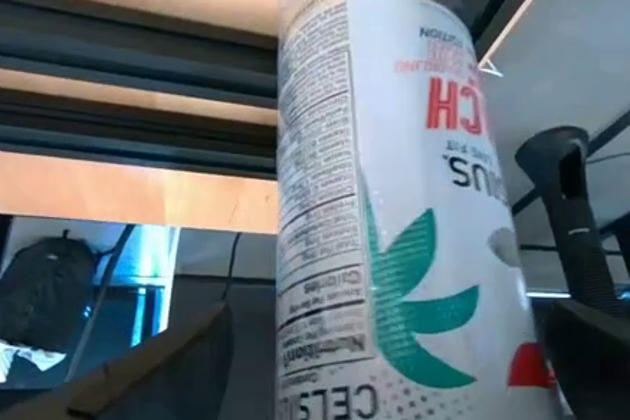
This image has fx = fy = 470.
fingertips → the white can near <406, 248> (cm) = 2.9
